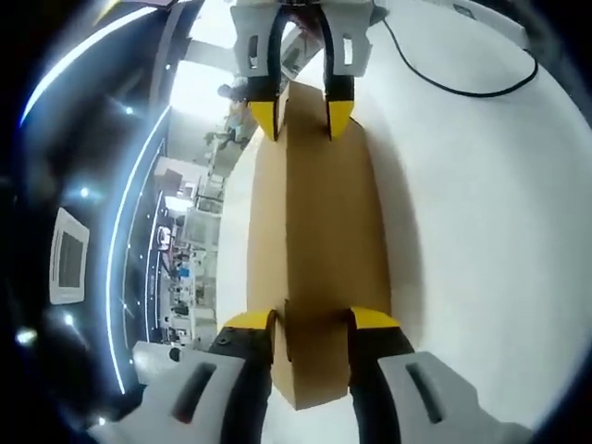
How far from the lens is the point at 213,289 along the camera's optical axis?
449.4cm

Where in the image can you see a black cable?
(450, 90)

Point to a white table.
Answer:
[481, 213]

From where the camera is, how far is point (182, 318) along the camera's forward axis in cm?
408.2

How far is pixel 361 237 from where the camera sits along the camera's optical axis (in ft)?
0.518

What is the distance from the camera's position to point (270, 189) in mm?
154

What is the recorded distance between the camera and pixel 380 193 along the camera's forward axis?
210 mm

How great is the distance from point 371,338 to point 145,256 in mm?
6613

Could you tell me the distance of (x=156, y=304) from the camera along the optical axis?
13.676ft

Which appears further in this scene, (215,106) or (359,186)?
(215,106)

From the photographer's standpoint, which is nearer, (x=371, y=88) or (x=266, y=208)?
(x=266, y=208)

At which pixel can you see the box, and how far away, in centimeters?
(319, 241), 12.9 centimeters

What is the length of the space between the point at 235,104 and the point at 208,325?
3.849m

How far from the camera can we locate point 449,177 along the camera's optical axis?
14.2 centimetres

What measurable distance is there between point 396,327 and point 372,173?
0.171 meters

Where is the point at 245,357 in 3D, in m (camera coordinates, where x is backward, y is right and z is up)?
(-0.063, -0.024, -0.052)

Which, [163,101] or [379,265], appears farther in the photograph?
[163,101]

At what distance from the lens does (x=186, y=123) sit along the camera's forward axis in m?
4.566

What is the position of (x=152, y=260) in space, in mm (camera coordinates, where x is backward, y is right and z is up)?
(-4535, -4712, -1022)

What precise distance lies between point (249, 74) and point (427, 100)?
0.194 metres
